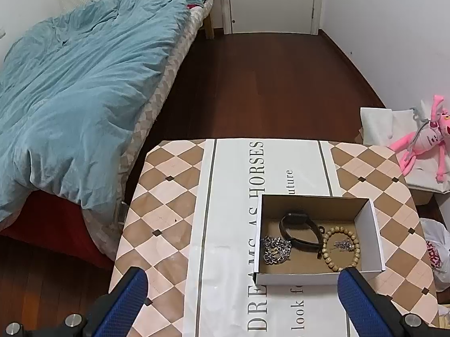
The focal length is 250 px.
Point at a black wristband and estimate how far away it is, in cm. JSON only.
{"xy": [294, 218], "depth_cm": 38.4}
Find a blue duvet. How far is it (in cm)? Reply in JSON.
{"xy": [51, 124], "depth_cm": 35.9}
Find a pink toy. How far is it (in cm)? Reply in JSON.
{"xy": [442, 126], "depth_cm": 64.1}
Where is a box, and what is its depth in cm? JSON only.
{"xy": [349, 213], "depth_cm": 38.1}
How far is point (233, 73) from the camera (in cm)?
153.2
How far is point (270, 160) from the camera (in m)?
0.484
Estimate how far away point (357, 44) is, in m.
1.331
